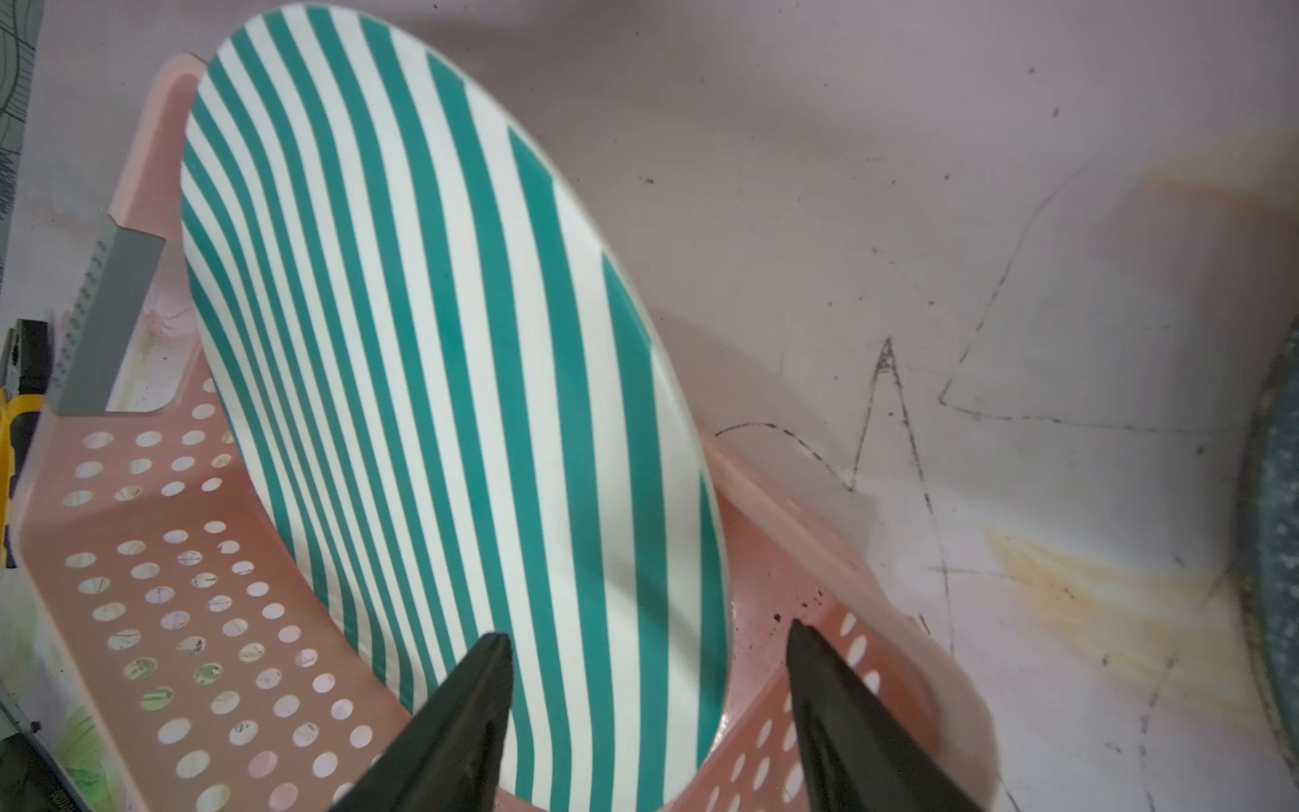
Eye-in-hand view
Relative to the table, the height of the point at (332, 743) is 30 mm.
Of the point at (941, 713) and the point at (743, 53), the point at (941, 713) is higher.
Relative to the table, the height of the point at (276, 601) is 19 mm.
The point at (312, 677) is 24 mm above the table.
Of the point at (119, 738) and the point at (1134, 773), the point at (119, 738) is higher.
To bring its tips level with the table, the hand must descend 82 mm.
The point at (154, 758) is 75 mm above the table.
